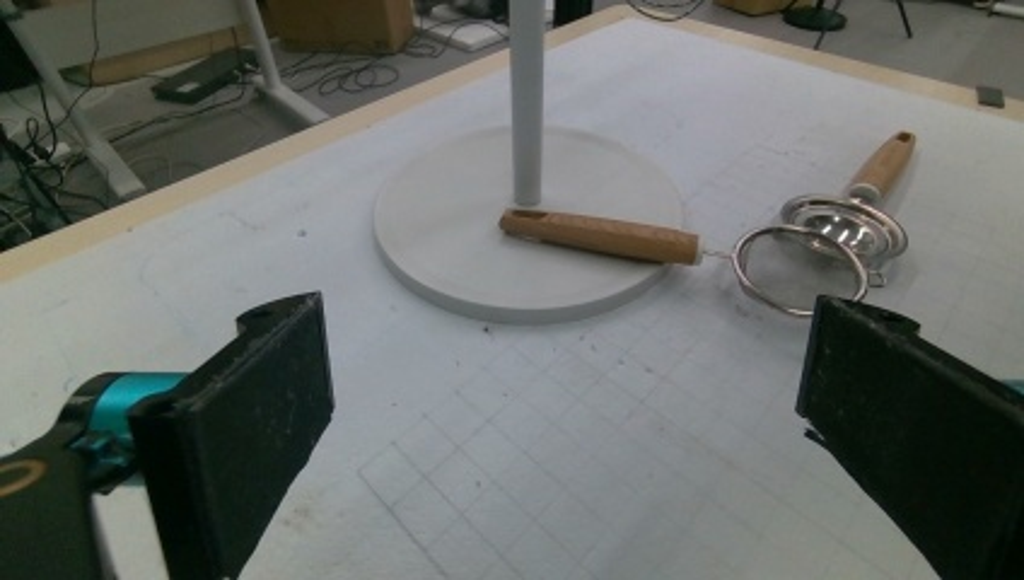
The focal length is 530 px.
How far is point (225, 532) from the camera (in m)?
0.061
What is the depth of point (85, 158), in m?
1.559
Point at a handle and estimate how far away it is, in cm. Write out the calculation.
Location: (646, 242)
Edge pixels: (500, 220), (699, 250)
Span in the image = √((699 − 500)² + (250 − 220)²) = 201 px
Real span ≈ 11.9 cm
Distance = focal length × real span ÷ span in the image = 530 × 11.9 ÷ 201 = 31.4 cm
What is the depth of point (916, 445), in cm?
6.9
